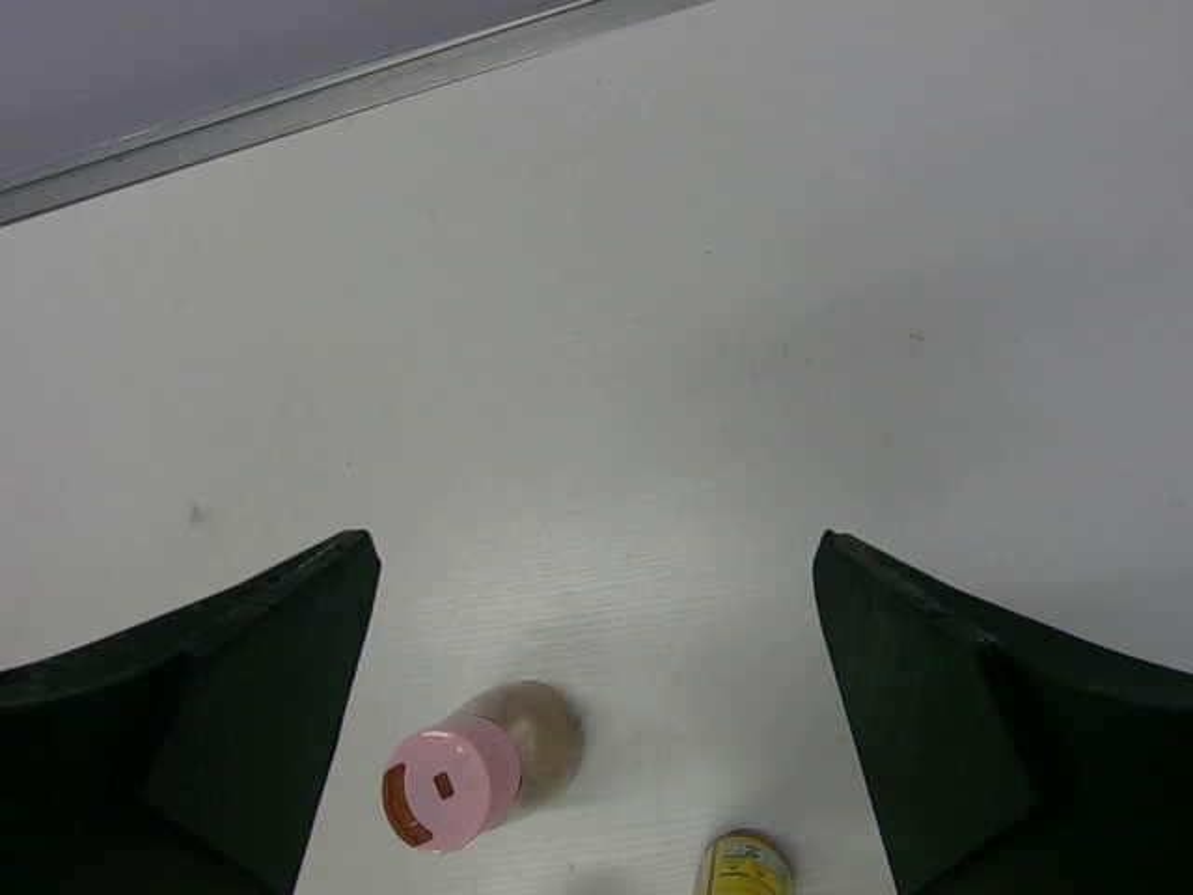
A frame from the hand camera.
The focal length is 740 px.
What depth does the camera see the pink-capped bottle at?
0.283 m
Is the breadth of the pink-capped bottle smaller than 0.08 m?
Yep
